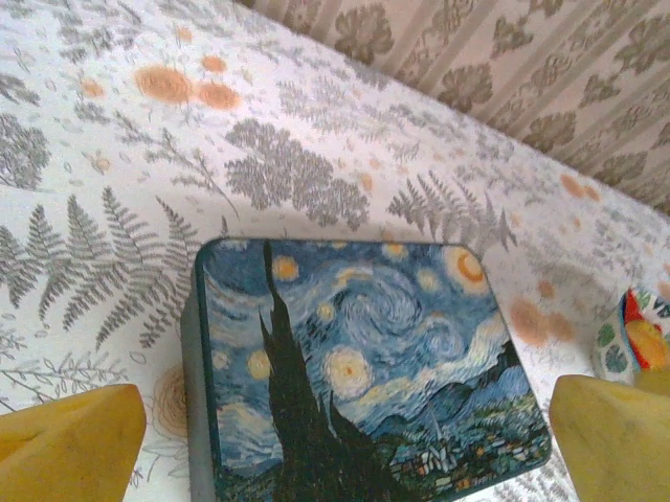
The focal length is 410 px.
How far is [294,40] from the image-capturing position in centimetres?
42.3

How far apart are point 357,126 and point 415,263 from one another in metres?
0.21

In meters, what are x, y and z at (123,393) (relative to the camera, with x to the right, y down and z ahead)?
(-0.043, 0.029, 0.081)

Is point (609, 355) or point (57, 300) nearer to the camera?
point (57, 300)

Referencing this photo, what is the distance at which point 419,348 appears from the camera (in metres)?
0.20

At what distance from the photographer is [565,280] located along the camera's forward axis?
1.394 feet

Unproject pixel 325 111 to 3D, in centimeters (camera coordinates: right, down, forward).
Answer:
(-1.3, -13.4, 38.7)

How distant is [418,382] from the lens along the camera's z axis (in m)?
0.20

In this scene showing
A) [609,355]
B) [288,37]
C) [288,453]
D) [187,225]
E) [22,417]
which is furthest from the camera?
[288,37]

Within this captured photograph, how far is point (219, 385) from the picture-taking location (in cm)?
15.5

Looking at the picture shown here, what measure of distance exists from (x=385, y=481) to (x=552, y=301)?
0.30 meters

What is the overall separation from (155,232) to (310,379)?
0.15 metres

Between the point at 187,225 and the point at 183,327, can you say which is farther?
the point at 187,225

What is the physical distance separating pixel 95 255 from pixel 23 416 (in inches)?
7.33

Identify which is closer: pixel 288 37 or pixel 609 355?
pixel 609 355

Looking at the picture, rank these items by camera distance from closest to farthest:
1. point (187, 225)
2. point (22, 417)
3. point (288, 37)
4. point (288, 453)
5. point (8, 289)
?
1. point (22, 417)
2. point (288, 453)
3. point (8, 289)
4. point (187, 225)
5. point (288, 37)

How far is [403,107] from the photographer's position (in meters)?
0.45

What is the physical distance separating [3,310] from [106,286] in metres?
0.05

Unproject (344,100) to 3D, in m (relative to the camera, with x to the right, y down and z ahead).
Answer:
(0.006, -0.152, 0.409)

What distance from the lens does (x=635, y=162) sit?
0.57m

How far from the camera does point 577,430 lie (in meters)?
0.08

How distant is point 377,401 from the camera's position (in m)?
0.18

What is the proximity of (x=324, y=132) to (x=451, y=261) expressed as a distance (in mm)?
189
